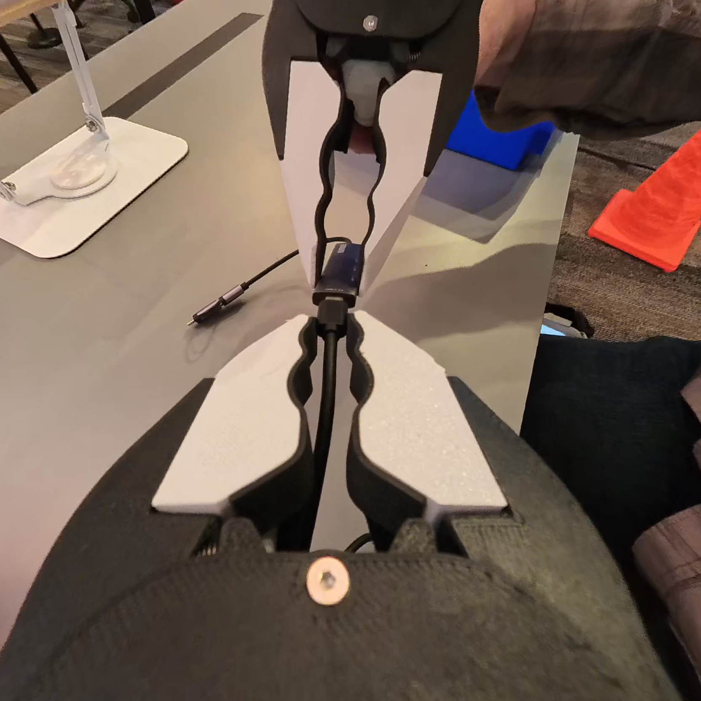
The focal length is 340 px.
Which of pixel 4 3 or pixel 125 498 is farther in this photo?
pixel 4 3

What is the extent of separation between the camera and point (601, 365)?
13.65 inches

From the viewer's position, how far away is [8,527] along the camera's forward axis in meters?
0.219

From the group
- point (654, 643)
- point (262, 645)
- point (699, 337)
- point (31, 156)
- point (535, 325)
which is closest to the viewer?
point (262, 645)

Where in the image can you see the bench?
(57,370)

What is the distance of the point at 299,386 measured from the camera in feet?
0.322

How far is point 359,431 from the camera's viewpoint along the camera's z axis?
7.8cm

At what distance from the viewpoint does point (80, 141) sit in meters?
0.419

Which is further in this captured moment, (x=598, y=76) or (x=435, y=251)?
(x=435, y=251)

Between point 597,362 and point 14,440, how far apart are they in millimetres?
512

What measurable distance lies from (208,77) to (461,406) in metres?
0.652

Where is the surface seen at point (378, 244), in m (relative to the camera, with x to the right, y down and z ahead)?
(0.013, -0.052, 0.168)

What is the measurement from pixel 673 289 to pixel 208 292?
4.978ft

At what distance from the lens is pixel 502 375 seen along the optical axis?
11.08 inches

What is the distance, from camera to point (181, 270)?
1.073 ft

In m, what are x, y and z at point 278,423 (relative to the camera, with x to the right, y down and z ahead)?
(-0.017, 0.017, 0.079)

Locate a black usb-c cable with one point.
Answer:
(326, 387)

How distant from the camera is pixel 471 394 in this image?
0.090 metres

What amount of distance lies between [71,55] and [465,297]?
0.478 m
